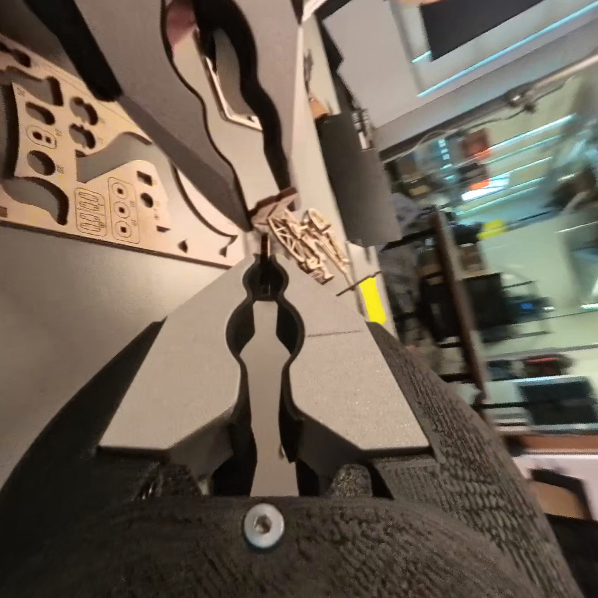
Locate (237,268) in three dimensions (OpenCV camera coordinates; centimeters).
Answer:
(-2.3, -1.1, 11.8)

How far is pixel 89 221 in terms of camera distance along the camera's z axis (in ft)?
0.511

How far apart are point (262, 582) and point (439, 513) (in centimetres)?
3.0

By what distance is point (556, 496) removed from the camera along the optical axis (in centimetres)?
216.4

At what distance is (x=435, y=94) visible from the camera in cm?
477.7

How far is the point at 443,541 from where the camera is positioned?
52mm

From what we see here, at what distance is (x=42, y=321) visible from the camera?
5.15 inches

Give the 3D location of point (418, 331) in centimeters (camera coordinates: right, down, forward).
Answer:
(109.7, 29.6, 338.9)

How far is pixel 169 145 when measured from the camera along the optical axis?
0.114 meters

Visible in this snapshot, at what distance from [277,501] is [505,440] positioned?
5345 millimetres

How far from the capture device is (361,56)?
3.734 m

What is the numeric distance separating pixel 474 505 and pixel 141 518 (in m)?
0.053

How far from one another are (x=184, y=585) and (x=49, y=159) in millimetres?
178

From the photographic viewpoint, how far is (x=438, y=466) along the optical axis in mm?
65

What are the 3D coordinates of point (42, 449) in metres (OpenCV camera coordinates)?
(-0.049, 0.028, 0.061)

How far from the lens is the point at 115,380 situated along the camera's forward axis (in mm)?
75
